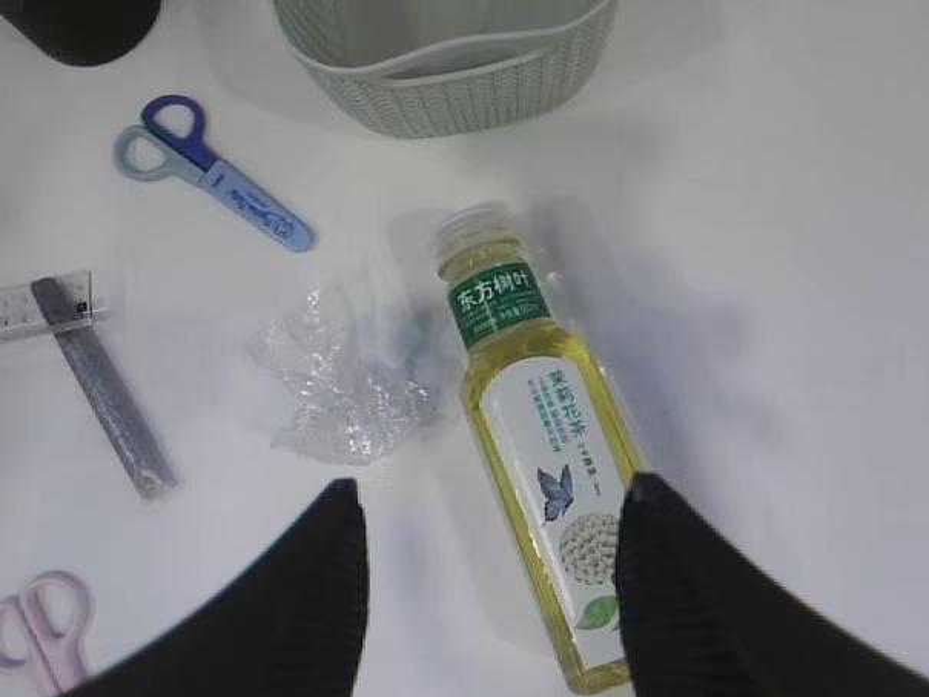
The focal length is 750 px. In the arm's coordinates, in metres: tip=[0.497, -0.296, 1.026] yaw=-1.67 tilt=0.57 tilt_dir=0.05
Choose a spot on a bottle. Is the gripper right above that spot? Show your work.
Bottle: pixel (538, 461)
Spot straight below the gripper: (524, 466)
Offset right in the picture ≈ 0.005 m
Offset up in the picture ≈ 0.002 m
Picture right, in the arm's axes = (cos(yaw), sin(yaw)) = (cos(-1.67), sin(-1.67)) = (-0.099, -0.995)
Picture up, in the arm's axes = (-sin(yaw), cos(yaw)) = (0.995, -0.099)
Move = offset right · picture right + offset up · picture up = 0.005 · (-0.099, -0.995) + 0.002 · (0.995, -0.099) = (0.001, -0.005) m
Goal = tip + move = (0.497, -0.296) + (0.001, -0.005) = (0.498, -0.301) m
Distance to move = √(0.001² + (-0.005)²) = 0.005 m
Lined up (within 0.02 m)? 0.005 < 0.02, so yes
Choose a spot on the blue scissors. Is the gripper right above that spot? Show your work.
Blue scissors: pixel (217, 172)
Spot straight below the gripper: (524, 466)
Offset right in the picture ≈ -0.161 m
Offset up in the picture ≈ 0.152 m
Picture right, in the arm's axes = (cos(yaw), sin(yaw)) = (cos(-1.67), sin(-1.67)) = (-0.099, -0.995)
Picture up, in the arm's axes = (-sin(yaw), cos(yaw)) = (0.995, -0.099)
Move = offset right · picture right + offset up · picture up = -0.161 · (-0.099, -0.995) + 0.152 · (0.995, -0.099) = (0.167, 0.145) m
Goal = tip + move = (0.497, -0.296) + (0.167, 0.145) = (0.664, -0.151) m
Distance to move = √(0.167² + 0.145²) = 0.221 m
Lined up (within 0.02 m)? 0.221 ≥ 0.02, so no
